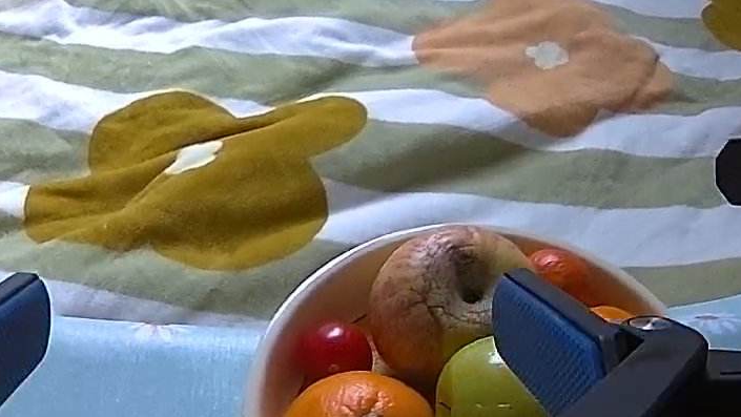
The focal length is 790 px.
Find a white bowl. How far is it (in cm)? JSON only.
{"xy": [337, 294], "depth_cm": 33.3}
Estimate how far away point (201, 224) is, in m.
0.626
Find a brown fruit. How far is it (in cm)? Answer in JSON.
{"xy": [431, 294], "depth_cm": 28.9}
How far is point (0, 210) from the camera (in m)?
0.643
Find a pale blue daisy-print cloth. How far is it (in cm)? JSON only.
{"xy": [122, 413], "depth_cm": 31.5}
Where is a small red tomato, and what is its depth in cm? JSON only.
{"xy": [332, 347], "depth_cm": 30.5}
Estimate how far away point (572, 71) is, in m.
0.800
